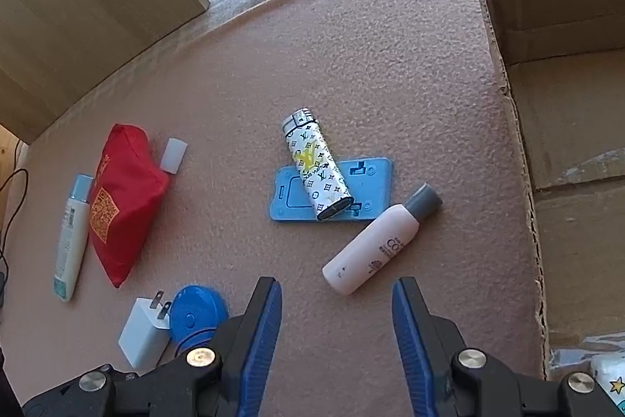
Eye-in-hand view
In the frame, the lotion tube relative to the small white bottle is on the left.
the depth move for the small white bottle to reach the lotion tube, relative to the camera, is farther
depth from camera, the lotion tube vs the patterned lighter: farther
